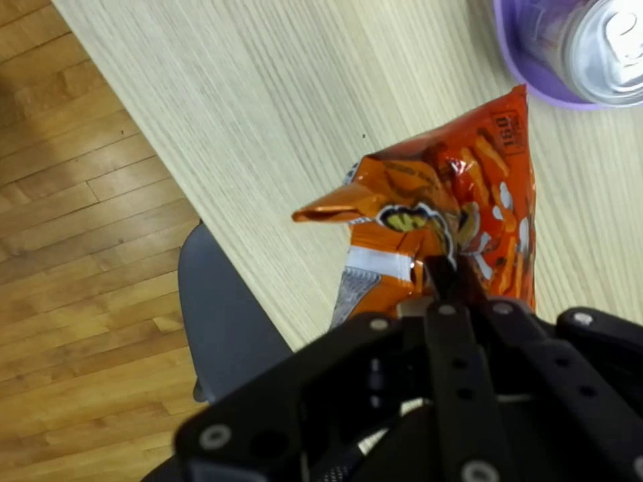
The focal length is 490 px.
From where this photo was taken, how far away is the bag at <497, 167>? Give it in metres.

I'd say 0.170 metres.

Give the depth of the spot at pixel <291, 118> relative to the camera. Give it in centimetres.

Roughly 35.4 centimetres from the viewpoint.

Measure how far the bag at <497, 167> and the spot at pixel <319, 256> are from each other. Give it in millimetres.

About 246 millimetres.

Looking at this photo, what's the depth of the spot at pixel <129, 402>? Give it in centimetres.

The camera is 155.6 centimetres from the spot at pixel <129, 402>.

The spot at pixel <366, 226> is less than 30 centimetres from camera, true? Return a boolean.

True

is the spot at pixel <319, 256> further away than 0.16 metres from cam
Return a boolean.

True

